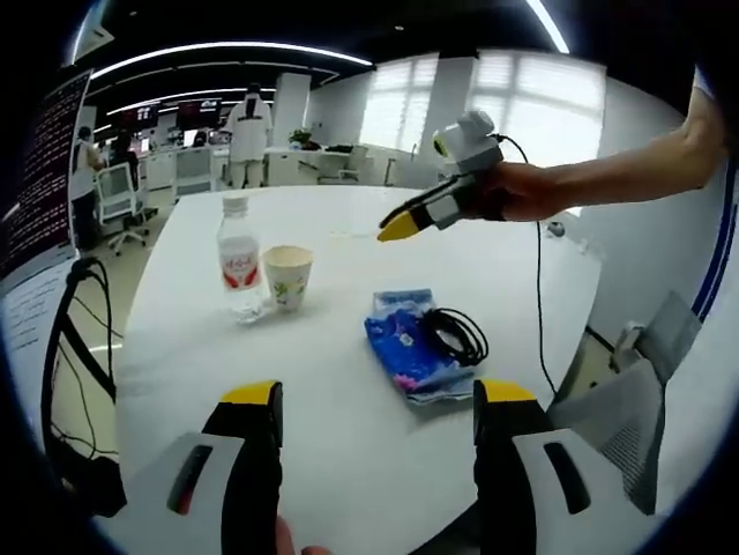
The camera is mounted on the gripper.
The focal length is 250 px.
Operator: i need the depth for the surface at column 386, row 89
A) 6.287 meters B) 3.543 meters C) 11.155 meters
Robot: B
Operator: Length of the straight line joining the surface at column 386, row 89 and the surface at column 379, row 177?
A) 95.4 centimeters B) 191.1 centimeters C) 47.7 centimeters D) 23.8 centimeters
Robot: B
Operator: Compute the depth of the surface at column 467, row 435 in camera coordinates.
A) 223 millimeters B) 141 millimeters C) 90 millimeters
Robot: A
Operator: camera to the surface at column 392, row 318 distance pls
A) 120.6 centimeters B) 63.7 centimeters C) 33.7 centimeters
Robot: C
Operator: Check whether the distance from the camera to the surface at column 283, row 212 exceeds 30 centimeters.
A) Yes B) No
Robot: A
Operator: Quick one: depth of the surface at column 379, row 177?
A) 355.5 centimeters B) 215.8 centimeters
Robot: A
